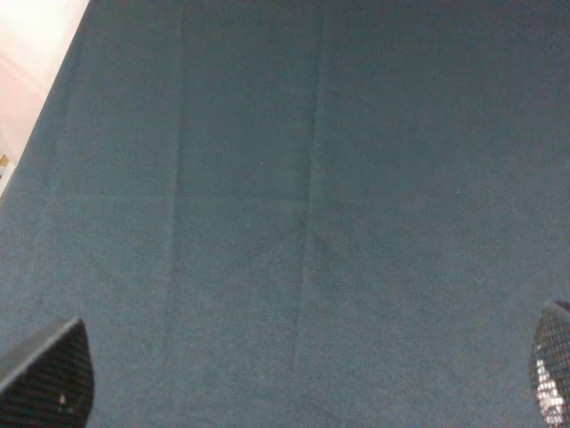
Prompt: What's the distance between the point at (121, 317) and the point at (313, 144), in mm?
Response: Roughly 202 millimeters.

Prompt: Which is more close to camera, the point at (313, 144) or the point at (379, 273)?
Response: The point at (379, 273).

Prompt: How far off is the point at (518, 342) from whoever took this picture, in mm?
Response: Roughly 366 millimeters.

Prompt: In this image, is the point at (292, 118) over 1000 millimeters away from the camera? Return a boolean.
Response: False

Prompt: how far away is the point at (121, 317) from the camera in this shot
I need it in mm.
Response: Roughly 378 millimeters.

